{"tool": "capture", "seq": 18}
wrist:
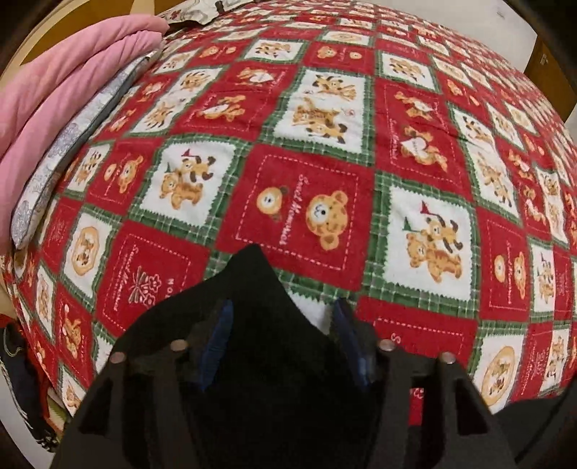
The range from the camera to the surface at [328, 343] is 113 mm.
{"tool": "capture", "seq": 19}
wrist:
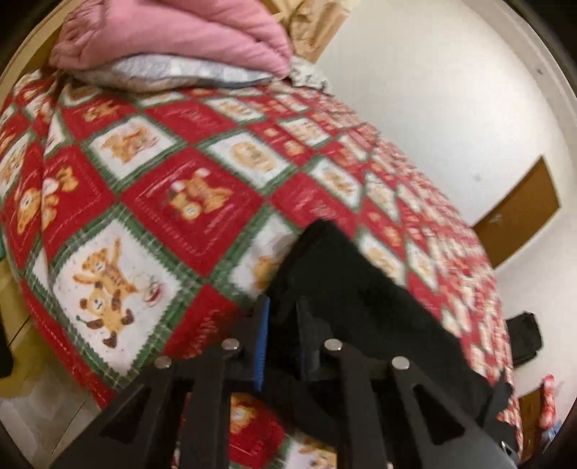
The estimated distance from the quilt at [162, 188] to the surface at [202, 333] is 115 mm.
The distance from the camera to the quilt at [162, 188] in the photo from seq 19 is 153 mm.
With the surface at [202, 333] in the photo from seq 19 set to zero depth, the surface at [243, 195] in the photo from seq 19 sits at 67 mm.
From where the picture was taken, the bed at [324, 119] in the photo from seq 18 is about 168 mm away.
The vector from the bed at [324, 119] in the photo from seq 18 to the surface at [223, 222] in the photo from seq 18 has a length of 125 mm.
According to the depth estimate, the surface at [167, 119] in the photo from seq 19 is 196 mm from the camera.
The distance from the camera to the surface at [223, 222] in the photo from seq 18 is 143 mm.
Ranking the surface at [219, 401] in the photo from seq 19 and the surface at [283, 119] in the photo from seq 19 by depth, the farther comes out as the surface at [283, 119] in the photo from seq 19.
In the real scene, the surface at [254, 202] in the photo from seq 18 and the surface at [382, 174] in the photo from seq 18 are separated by 96 mm, point to point.
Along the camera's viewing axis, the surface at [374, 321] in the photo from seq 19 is 166 mm out.
